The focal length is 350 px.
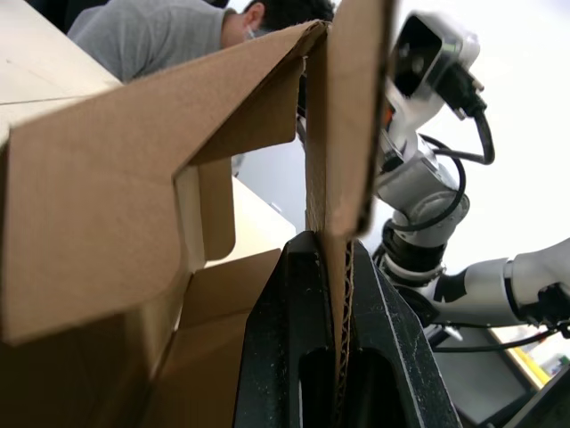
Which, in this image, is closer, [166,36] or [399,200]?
[399,200]

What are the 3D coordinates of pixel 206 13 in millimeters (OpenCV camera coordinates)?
(-213, -535, 947)

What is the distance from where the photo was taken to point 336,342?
0.060m

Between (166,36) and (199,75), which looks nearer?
(199,75)

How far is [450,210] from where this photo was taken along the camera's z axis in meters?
0.289

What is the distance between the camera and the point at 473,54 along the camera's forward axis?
7.74 inches

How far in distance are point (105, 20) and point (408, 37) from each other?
36.44 inches

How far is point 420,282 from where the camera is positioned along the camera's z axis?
362mm

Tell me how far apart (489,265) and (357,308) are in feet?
1.122

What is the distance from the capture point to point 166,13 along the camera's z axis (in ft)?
2.978

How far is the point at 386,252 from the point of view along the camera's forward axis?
36.2 cm

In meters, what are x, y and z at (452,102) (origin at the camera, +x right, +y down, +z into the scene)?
(0.095, -0.062, 0.198)

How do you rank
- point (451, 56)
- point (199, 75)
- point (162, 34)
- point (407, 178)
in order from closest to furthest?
point (199, 75), point (451, 56), point (407, 178), point (162, 34)

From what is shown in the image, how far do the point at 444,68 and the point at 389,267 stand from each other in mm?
217

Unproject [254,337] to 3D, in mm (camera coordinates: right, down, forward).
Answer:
(-5, 22, 62)

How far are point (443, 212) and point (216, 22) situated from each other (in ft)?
2.939

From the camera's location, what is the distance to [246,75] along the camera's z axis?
5.7cm

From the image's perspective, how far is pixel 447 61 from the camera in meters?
0.198

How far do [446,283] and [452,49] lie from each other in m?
0.251

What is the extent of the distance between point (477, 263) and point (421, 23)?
25.2 cm

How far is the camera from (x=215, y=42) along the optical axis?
0.958m

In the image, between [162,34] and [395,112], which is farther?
[162,34]

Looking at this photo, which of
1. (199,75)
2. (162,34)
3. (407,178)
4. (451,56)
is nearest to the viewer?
(199,75)
